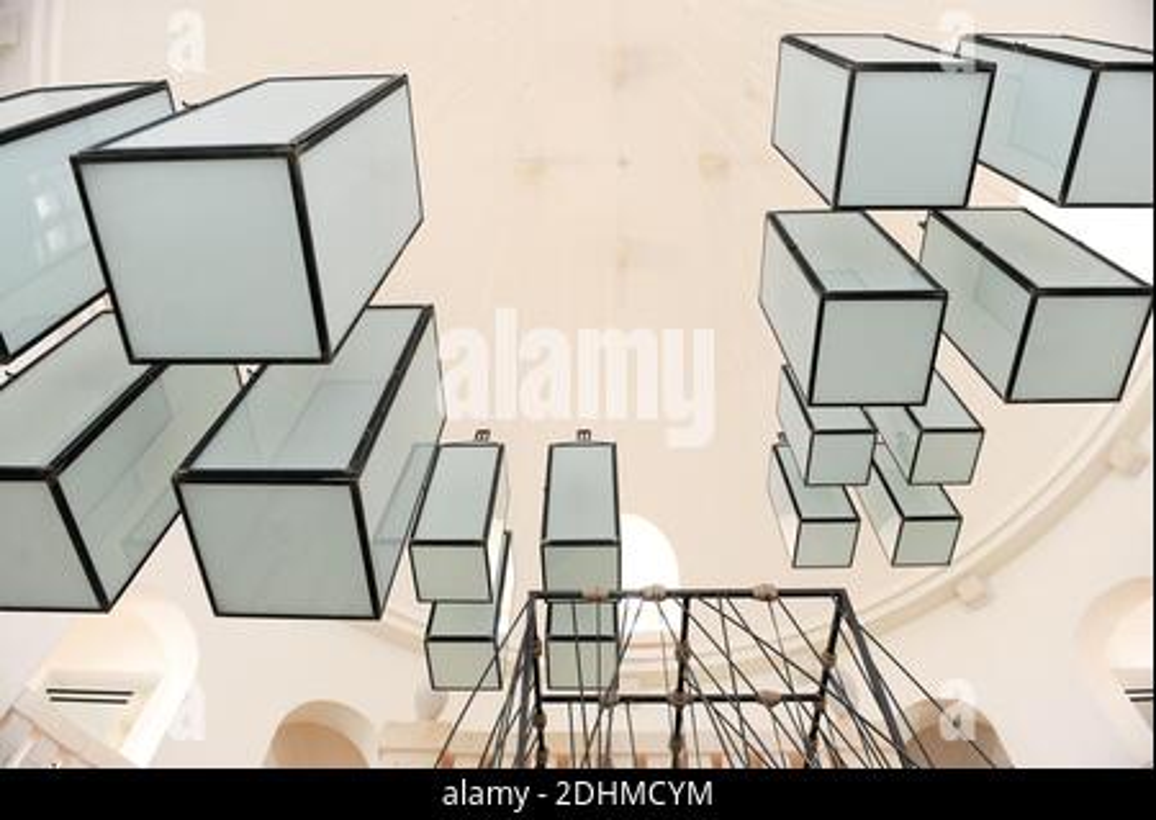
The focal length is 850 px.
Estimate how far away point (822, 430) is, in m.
2.270
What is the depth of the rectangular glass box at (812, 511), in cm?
274.8
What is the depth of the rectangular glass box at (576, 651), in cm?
282.2
